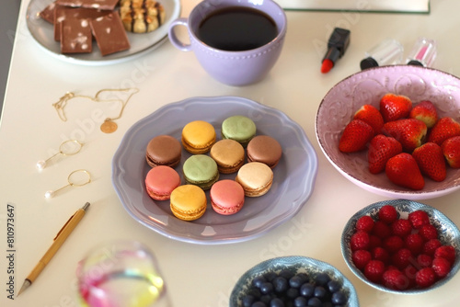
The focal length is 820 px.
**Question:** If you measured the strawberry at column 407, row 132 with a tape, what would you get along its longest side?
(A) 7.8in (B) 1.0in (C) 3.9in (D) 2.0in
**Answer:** (D) 2.0in

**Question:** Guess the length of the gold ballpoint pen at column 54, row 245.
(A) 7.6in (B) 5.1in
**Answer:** (B) 5.1in

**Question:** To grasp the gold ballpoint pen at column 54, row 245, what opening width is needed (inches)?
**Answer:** 0.3in

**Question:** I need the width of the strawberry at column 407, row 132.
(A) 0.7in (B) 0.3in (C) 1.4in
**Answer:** (C) 1.4in

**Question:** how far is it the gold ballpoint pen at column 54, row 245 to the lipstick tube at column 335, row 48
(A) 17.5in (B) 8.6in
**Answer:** (A) 17.5in

